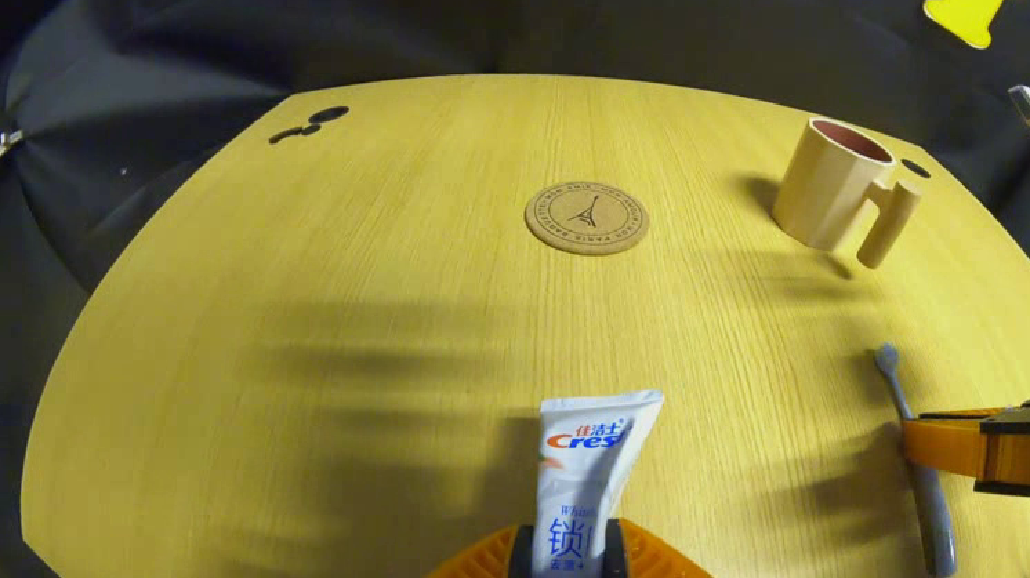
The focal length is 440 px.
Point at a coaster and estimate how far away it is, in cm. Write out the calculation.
Location: (583, 214)
Opposite edges: (526, 218), (646, 218)
Apparent size = 646 - 526 = 120 px
Actual size ~ 9.3 cm
Distance from the camera = focal length * actual size / apparent size = 440 * 9.3 / 120 = 34.1 cm
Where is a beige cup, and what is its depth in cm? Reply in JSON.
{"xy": [841, 177], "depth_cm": 26.7}
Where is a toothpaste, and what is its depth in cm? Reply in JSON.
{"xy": [595, 428], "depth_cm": 13.8}
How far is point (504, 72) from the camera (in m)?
0.528
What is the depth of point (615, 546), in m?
0.114
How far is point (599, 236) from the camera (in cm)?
31.2
